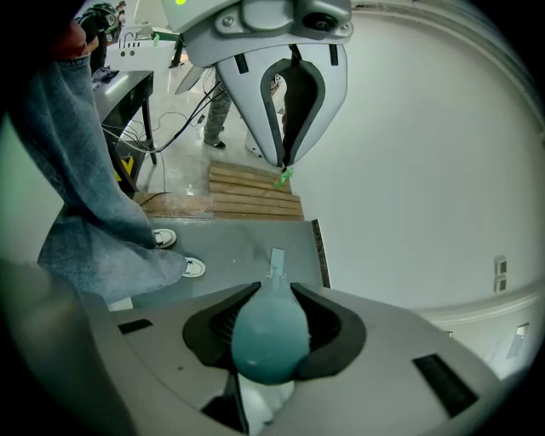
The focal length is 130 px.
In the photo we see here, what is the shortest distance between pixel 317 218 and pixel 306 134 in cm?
152.5

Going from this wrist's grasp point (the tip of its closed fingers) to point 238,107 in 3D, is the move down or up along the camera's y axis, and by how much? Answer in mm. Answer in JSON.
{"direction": "up", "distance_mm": 139}

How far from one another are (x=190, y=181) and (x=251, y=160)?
954 mm

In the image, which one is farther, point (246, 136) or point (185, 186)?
point (246, 136)

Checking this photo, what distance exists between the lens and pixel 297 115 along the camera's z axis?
0.102 metres

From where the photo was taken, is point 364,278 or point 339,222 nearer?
point 364,278

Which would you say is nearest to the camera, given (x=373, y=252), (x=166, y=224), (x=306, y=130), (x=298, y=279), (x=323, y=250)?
(x=306, y=130)

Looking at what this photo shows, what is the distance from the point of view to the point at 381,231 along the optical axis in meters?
0.929

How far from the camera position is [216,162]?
1.447 metres

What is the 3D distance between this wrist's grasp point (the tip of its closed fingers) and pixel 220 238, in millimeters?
989

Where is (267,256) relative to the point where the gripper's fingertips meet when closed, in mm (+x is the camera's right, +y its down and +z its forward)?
(-49, 304, 1047)

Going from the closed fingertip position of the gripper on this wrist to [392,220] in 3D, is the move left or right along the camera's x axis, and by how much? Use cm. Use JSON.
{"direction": "right", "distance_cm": 99.3}

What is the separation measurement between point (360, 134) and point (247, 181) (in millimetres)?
1364

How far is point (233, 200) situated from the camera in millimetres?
1280

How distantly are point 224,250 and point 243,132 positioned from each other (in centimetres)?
204.9

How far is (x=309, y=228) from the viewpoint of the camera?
155.8 centimetres

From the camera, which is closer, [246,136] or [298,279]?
[298,279]

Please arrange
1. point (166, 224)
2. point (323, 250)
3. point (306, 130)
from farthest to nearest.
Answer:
1. point (323, 250)
2. point (166, 224)
3. point (306, 130)

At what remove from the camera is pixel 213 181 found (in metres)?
1.278

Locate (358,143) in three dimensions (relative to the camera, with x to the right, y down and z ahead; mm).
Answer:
(857, -759, 1071)

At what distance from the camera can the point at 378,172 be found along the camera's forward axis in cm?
93.6

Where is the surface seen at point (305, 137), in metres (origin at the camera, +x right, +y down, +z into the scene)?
(0.029, -0.076, 0.108)

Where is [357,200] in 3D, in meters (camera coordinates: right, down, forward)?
(0.810, -0.169, 1.124)

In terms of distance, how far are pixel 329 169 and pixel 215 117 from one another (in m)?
1.492

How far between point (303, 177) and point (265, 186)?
56.5 centimetres

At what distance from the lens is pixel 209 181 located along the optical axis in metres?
1.266

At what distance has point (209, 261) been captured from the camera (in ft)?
2.927
